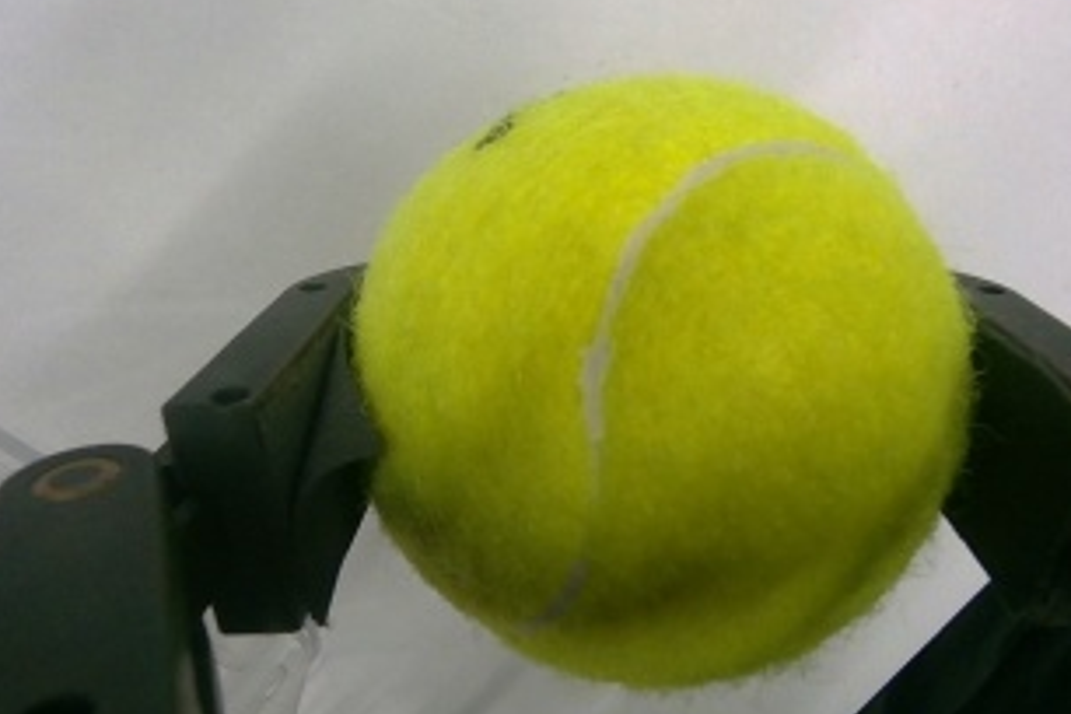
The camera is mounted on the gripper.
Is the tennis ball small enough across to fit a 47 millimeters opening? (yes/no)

No

